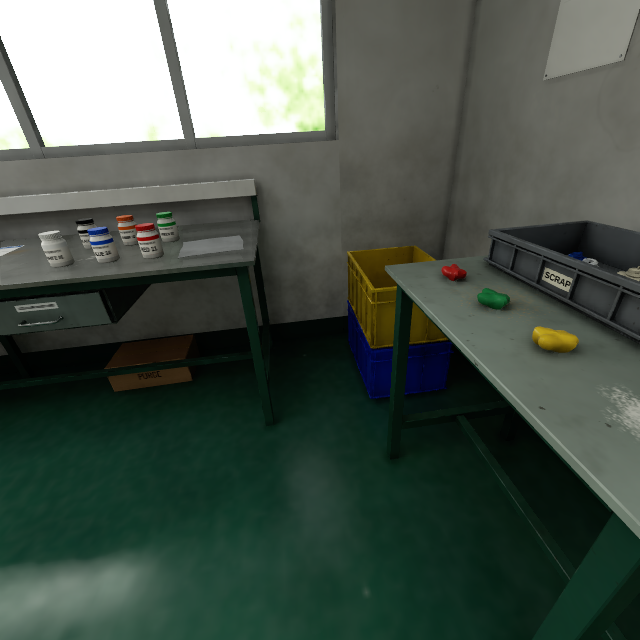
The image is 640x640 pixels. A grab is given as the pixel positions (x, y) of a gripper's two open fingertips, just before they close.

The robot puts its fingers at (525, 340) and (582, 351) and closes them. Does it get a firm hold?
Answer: Yes

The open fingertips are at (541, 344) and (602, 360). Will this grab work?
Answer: No

